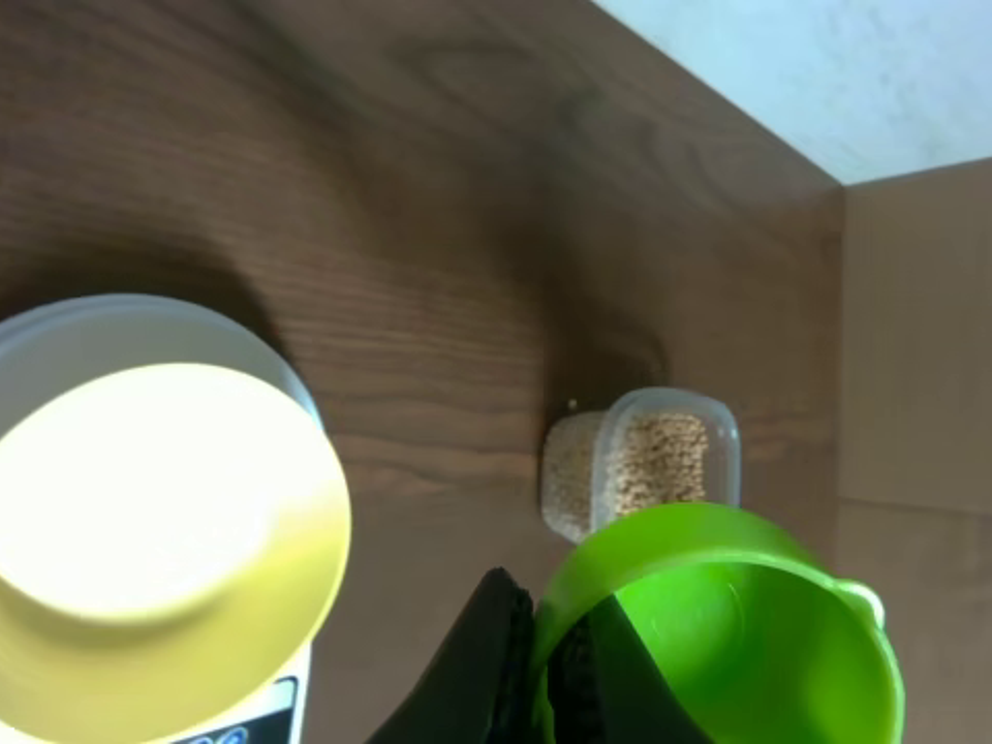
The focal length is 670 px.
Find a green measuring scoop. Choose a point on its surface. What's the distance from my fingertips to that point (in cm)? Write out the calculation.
Where the fingertips would meet: at (542, 610), depth ≈ 9.5 cm
Green measuring scoop: at (761, 631), depth ≈ 10.0 cm
Forward = object depth - fingertip depth = 10.0 - 9.5 = 0.5 cm
Right of the fingertips ≈ 3.3 cm
Down from the fingertips ≈ 0.5 cm
Straight-line distance = sqrt(forward^2 + right^2 + down^2) = sqrt(0.5^2 + 3.3^2 + 0.5^2) = 3.4 cm
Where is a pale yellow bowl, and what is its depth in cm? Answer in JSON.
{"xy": [145, 540], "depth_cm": 23.5}
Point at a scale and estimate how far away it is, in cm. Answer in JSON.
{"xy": [81, 339], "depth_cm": 21.9}
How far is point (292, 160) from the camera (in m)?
0.322
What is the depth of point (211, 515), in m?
0.250
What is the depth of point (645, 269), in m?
0.547
